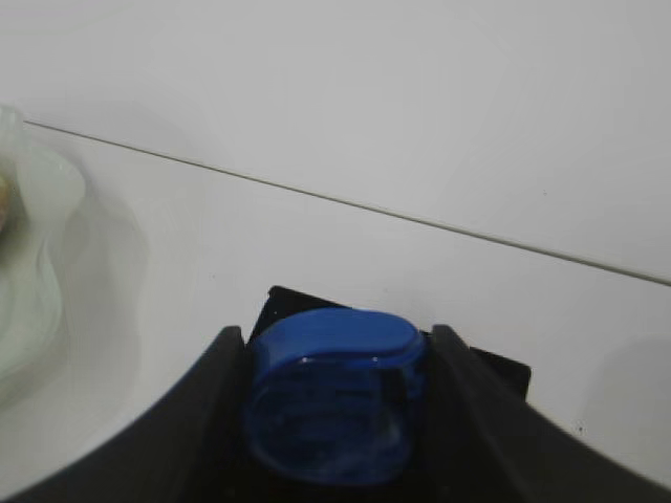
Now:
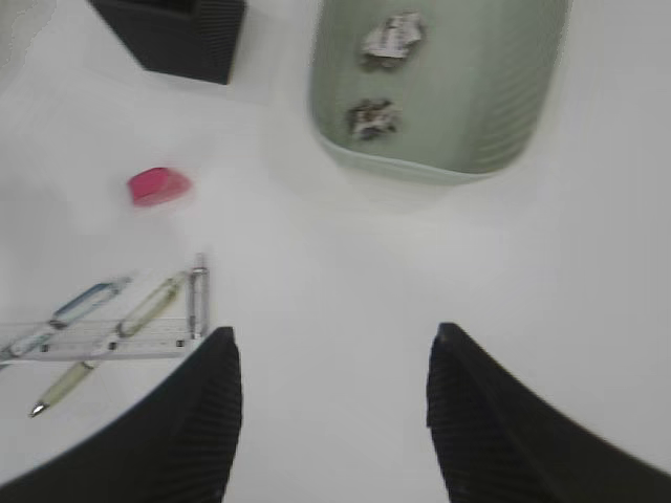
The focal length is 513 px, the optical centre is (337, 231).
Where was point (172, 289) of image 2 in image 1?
out of view
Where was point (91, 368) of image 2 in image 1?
out of view
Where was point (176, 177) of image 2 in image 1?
out of view
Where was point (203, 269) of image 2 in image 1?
out of view
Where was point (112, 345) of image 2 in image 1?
out of view
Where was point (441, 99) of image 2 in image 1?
out of view
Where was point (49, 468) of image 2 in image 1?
on the gripper
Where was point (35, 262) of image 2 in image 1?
out of view
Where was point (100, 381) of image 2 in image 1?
out of view
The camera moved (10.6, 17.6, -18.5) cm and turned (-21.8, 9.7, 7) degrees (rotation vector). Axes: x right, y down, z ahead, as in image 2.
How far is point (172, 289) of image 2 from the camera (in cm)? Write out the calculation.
Same point in image 1: out of view, so can't triangulate
Estimated depth ≈ 39.8 cm
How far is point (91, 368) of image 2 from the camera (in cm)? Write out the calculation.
Same point in image 1: out of view, so can't triangulate
Estimated depth ≈ 39.1 cm
